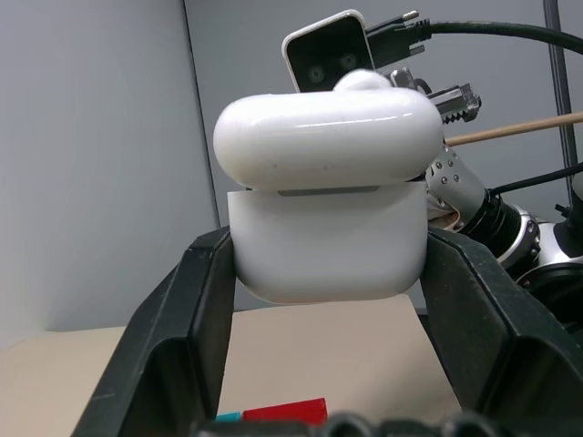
Given 200 millimeters, is pixel x=314, y=168 nearer the camera than that? (yes/no)
Yes.

nearer the camera? the case located at x=329, y=247 or pixel x=547, y=245
Closer: the case located at x=329, y=247

What is the distance between the case located at x=329, y=247 and pixel x=547, y=245, measured point to point? No need to be exact.
About 272 millimeters, straight-line.

Please compare pixel x=496, y=415 and pixel x=320, y=257 and say which is nearer to the camera.
Going with pixel x=496, y=415.

Compute the depth of pixel x=225, y=317 in camera coordinates. No need to be exact.
Depth: 84 millimeters.

